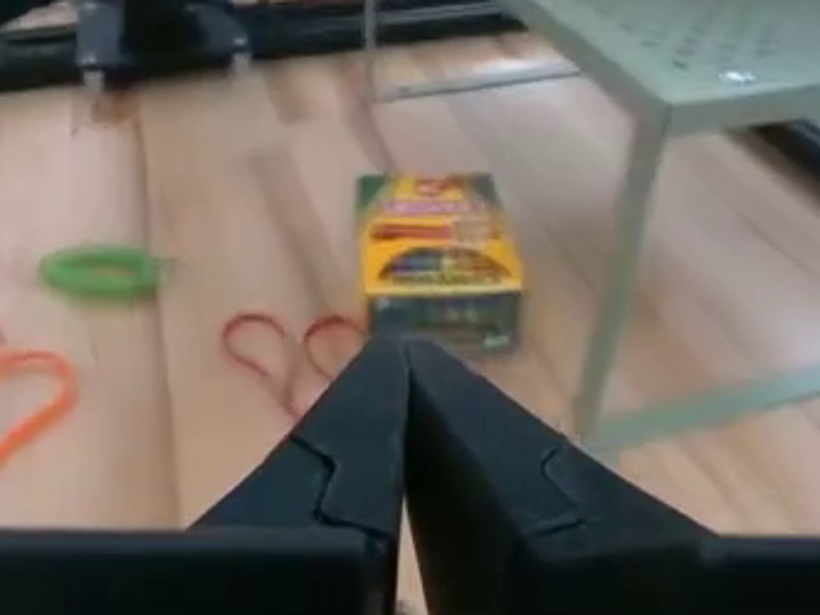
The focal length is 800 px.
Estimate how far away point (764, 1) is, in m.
0.295
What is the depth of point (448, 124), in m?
0.535
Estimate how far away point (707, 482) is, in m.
0.306
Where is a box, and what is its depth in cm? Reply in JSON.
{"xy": [438, 253], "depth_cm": 38.0}
